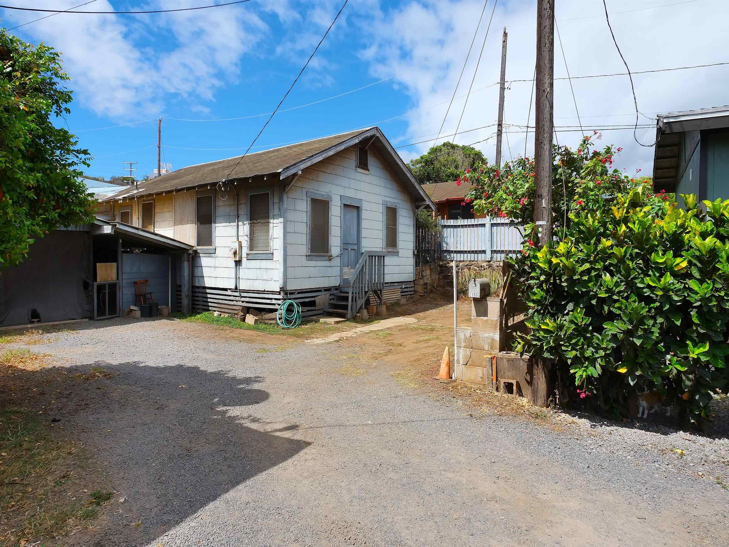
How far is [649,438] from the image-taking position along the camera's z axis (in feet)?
14.8

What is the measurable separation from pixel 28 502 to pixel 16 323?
9598 millimetres

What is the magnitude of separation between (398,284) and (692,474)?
1241cm

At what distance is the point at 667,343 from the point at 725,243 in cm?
107

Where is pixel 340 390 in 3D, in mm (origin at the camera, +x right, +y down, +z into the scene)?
(-331, 1607, 6173)

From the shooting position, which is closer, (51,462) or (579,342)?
(51,462)

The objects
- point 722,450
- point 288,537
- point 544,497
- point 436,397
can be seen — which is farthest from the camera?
point 436,397

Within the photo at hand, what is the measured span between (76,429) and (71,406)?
87cm

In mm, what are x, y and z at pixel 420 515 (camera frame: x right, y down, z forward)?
(395, 1710, 3184)

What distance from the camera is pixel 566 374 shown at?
528 cm

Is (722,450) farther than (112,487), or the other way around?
(722,450)

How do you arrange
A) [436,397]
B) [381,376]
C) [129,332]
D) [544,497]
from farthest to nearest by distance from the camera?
[129,332], [381,376], [436,397], [544,497]

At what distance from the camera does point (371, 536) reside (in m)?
2.93

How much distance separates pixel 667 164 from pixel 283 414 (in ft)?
36.0

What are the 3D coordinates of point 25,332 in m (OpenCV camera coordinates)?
(-7.71, 1.35, 9.97)

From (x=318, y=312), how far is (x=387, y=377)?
6.19m

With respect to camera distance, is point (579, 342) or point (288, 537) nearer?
point (288, 537)

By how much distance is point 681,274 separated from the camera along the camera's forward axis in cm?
447

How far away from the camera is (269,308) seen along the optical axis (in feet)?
39.5

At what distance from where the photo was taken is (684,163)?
377 inches

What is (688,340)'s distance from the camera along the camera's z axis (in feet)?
14.4

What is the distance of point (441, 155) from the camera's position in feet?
130

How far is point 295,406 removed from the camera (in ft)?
17.9
